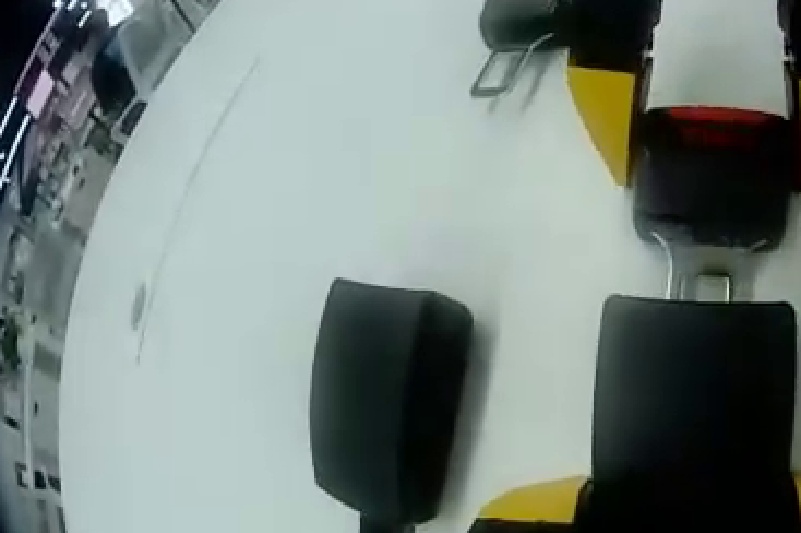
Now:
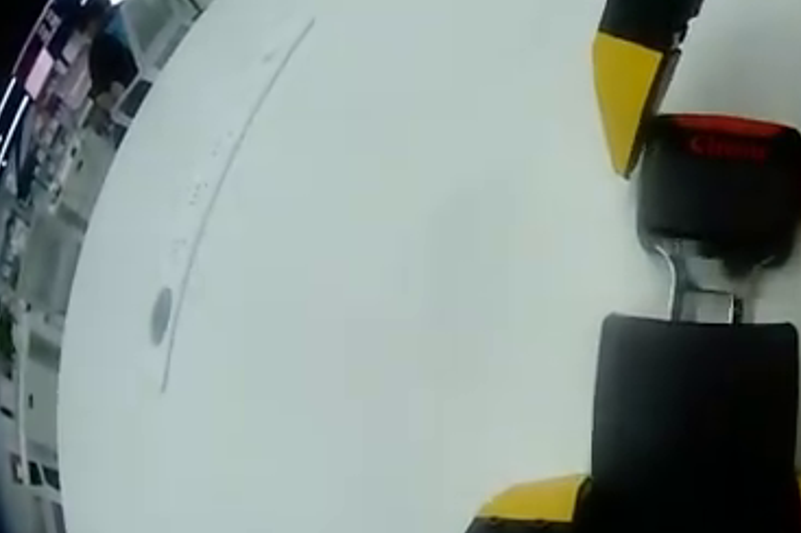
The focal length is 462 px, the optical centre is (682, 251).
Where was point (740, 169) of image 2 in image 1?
moved
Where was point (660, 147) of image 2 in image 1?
moved
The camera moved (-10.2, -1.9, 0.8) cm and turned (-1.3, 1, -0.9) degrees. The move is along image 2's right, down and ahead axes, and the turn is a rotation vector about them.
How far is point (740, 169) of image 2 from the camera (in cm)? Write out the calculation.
Match in image 1: it moved, so can't triangulate
Depth ≈ 13.3 cm
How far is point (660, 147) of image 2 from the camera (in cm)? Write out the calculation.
Match in image 1: it moved, so can't triangulate
Depth ≈ 13.6 cm
